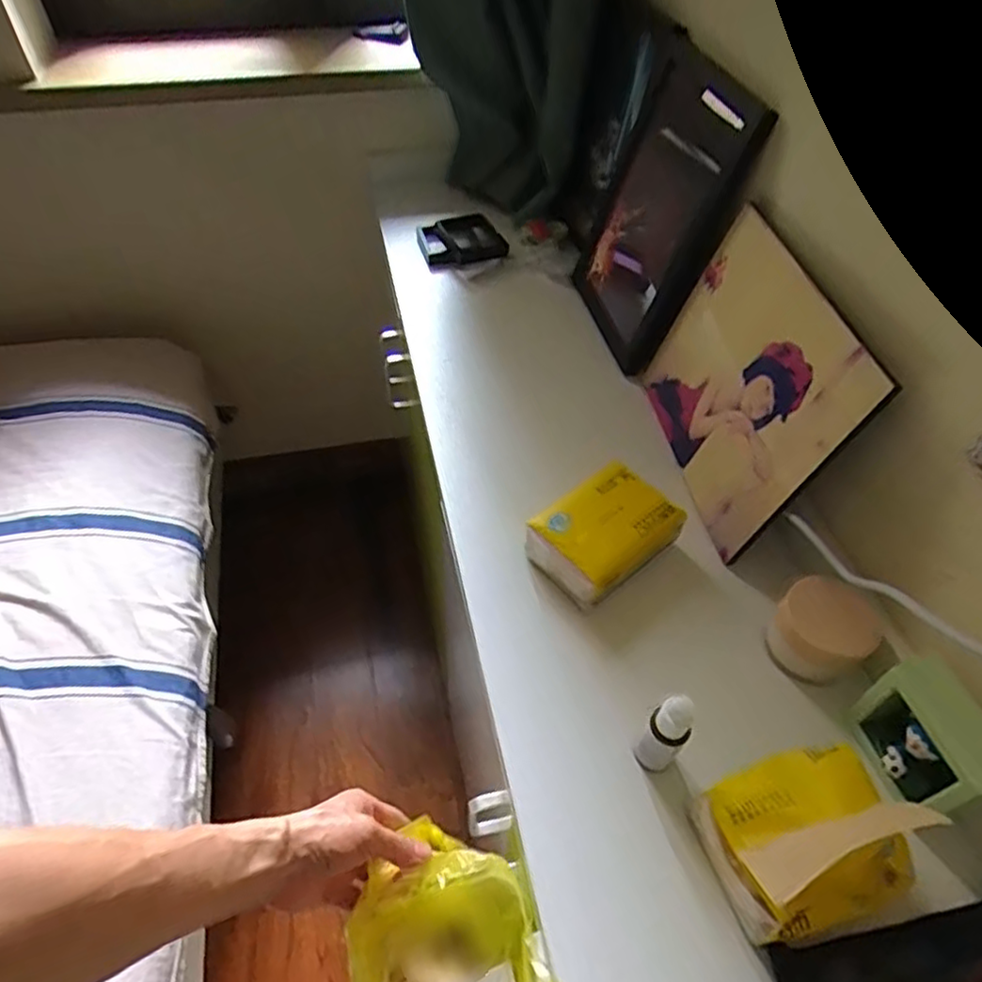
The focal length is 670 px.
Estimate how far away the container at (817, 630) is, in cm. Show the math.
Endpoints: (858, 591), (784, 672)
Physical size ≈ 10.0 cm
Apparent size = √((858 - 784)² + (672 - 591)²) = 110 px
Depth = focal length × physical size / apparent size = 670 × 10.0 / 110 = 60.9 cm
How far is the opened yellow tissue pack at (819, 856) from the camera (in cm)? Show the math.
Endpoints: (738, 920), (948, 819)
Physical size ≈ 16.7 cm
Apparent size = √((948 - 738)² + (920 - 819)²) = 233 px
Depth = focal length × physical size / apparent size = 670 × 16.7 / 233 = 48.0 cm
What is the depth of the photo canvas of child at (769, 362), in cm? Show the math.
Endpoints: (751, 205), (724, 562)
Physical size ≈ 37.6 cm
Apparent size = √((751 - 724)² + (562 - 205)²) = 358 px
Depth = focal length × physical size / apparent size = 670 × 37.6 / 358 = 70.4 cm
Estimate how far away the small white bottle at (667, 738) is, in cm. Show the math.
Endpoints: (686, 696), (647, 771)
Physical size ≈ 6.7 cm
Apparent size = √((686 - 647)² + (771 - 696)²) = 85 px
Depth = focal length × physical size / apparent size = 670 × 6.7 / 85 = 52.8 cm
